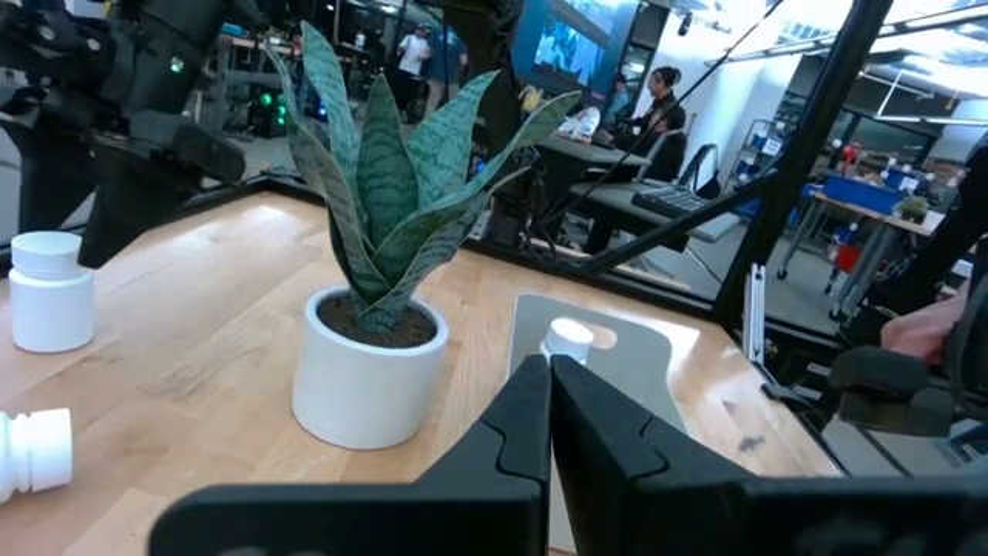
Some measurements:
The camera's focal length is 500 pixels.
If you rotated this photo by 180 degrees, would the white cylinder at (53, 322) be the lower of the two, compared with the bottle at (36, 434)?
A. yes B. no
A. yes
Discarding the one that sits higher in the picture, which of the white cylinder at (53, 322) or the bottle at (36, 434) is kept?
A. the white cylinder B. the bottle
B. the bottle
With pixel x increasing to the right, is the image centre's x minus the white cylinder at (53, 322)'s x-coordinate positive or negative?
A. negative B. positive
B. positive
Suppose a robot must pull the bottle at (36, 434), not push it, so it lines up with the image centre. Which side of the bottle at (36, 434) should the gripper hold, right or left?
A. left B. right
B. right
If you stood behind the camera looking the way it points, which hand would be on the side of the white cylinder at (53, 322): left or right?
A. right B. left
B. left
